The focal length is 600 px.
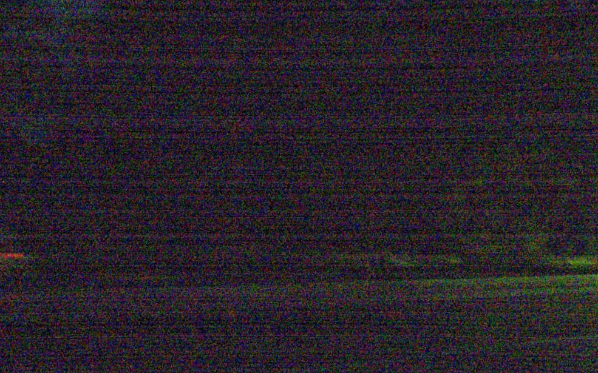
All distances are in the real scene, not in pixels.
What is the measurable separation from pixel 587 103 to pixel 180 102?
23.6 meters

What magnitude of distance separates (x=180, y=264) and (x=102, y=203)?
323 inches

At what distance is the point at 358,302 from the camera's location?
7.84 m

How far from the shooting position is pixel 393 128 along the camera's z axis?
35447mm

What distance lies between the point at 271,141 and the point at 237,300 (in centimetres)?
2986

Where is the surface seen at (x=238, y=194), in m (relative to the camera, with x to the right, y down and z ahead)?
(-3.55, 0.50, 34.64)

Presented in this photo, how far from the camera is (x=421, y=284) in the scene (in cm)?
849

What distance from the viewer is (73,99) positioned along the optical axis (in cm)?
5126

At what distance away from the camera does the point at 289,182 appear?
131ft

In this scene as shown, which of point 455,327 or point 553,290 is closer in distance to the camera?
point 455,327

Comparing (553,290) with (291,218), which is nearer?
(553,290)

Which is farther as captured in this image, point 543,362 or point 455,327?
point 455,327

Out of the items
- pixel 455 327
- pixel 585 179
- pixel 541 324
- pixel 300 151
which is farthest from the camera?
pixel 585 179

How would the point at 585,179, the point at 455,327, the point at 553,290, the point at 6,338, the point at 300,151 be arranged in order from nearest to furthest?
the point at 6,338
the point at 455,327
the point at 553,290
the point at 300,151
the point at 585,179

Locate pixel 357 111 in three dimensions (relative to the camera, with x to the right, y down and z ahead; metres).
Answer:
(3.23, -3.93, 33.45)

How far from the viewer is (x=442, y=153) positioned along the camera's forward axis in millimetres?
34347

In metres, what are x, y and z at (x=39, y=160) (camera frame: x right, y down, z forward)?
(-23.54, -2.24, 53.80)

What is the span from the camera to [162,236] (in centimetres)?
3021

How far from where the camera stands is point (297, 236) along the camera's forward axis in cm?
3604

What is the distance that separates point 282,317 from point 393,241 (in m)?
29.4

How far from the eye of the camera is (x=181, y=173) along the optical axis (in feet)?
108

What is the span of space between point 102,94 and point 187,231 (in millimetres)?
25811

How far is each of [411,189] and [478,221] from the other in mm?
4559
